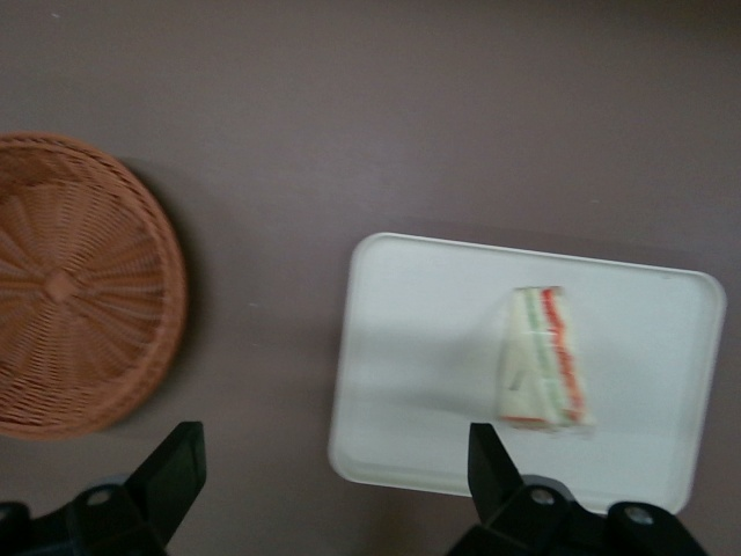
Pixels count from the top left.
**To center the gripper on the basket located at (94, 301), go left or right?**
left

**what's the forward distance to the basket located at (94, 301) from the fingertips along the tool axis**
11.8 in

